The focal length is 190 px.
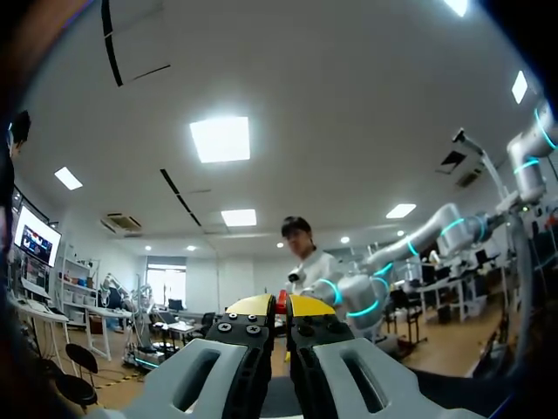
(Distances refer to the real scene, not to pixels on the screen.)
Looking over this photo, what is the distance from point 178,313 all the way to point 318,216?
4720 millimetres

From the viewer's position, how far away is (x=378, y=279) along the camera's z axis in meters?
0.63

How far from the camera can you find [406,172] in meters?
2.54

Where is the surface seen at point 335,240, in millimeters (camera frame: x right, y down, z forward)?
(1389, 660, 4778)

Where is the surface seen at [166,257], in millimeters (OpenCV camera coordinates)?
(-3577, 1261, 4734)

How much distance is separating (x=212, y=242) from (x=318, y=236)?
2.53 metres

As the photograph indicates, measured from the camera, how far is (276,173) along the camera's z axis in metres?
2.38

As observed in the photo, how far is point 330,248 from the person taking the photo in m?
5.15

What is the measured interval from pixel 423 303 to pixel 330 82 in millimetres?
4428

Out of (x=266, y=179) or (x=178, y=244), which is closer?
(x=266, y=179)

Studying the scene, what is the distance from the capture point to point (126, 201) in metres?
2.29

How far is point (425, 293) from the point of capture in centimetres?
309.7

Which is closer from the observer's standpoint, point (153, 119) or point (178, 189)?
point (153, 119)

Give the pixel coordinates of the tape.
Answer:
(281, 302)

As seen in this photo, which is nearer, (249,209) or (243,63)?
(243,63)

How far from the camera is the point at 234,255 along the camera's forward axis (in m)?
4.90

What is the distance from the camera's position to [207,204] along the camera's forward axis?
9.250 feet

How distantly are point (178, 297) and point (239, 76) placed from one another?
542.8 cm
